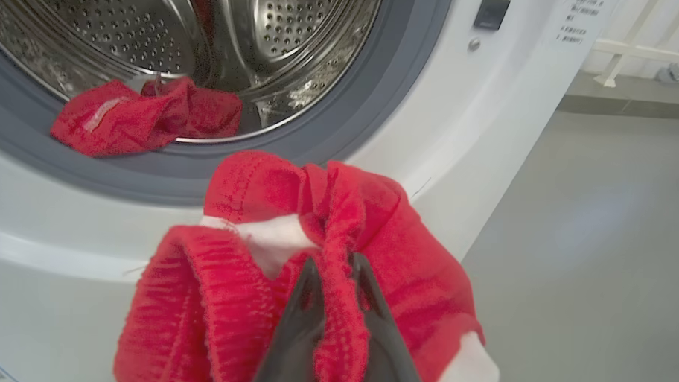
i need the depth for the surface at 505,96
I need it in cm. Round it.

Estimated at 29 cm.

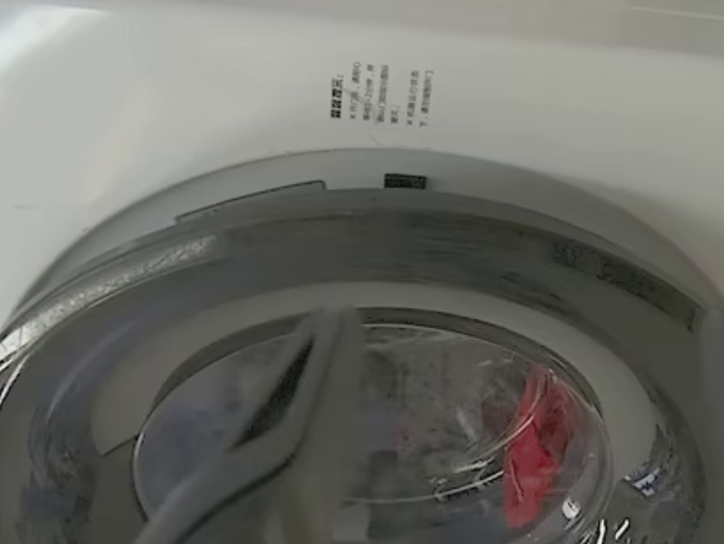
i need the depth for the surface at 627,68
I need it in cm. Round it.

Estimated at 38 cm.

